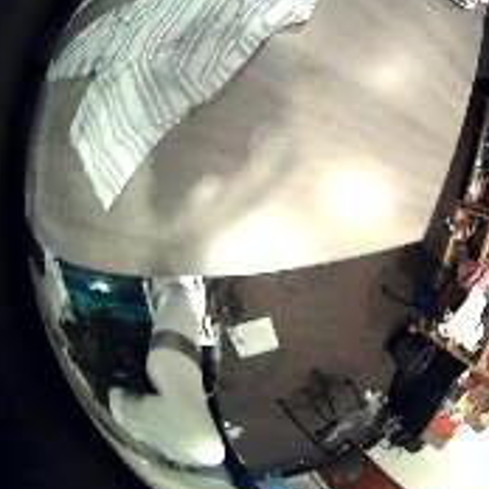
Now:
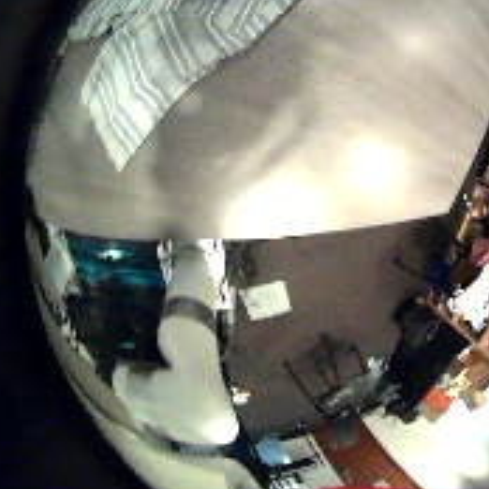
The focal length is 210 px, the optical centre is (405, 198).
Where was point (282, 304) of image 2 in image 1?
[270, 341]
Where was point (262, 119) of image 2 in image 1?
[236, 163]
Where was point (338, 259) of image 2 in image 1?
[324, 293]
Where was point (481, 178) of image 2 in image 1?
[462, 201]
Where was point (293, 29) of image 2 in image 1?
[257, 76]
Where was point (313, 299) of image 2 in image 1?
[302, 334]
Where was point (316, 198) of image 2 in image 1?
[288, 234]
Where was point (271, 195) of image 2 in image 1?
[246, 233]
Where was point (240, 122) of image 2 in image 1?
[214, 165]
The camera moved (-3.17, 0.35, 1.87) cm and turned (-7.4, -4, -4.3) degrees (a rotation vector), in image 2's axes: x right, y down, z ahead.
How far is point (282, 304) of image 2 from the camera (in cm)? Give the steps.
Same point in image 1: (270, 341)
Lens distortion: too large to triangulate
Depth: about 120.4 cm
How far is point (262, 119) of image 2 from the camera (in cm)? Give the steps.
Same point in image 1: (236, 163)
Lens distortion: too large to triangulate
Depth: about 23.4 cm
